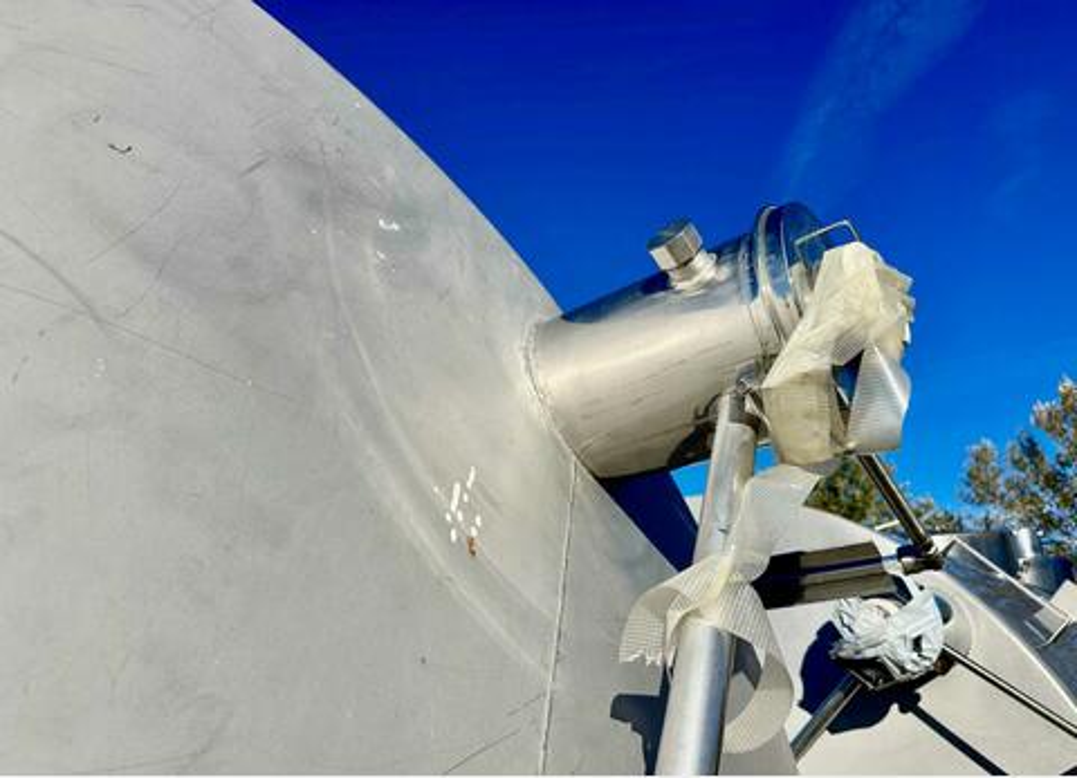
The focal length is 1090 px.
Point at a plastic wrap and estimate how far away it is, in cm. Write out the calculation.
Location: (835, 341)
Opposite edges: (813, 462), (873, 252)
Span in pixels = √((873 - 813)² + (462 - 252)²) = 218 px
Physical span ≈ 28.1 cm
Depth = focal length · physical span / span in pixels = 1090 · 28.1 / 218 = 140.5 cm
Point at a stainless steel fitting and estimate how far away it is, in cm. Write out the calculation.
Location: (674, 341)
Opposite edges: (564, 436), (817, 220)
Span in pixels = √((817 - 564)² + (436 - 220)²) = 333 px
Physical span ≈ 50.6 cm
Depth = focal length · physical span / span in pixels = 1090 · 50.6 / 333 = 165.6 cm
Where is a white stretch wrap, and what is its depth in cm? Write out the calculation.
Location: (730, 601)
Opposite edges: (725, 747), (759, 474)
Span in pixels = √((759 - 725)² + (747 - 474)²) = 275 px
Physical span ≈ 30.5 cm
Depth = focal length · physical span / span in pixels = 1090 · 30.5 / 275 = 120.9 cm
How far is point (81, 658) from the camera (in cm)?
95.9
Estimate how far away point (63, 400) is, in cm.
103.1
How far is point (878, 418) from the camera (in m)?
1.38
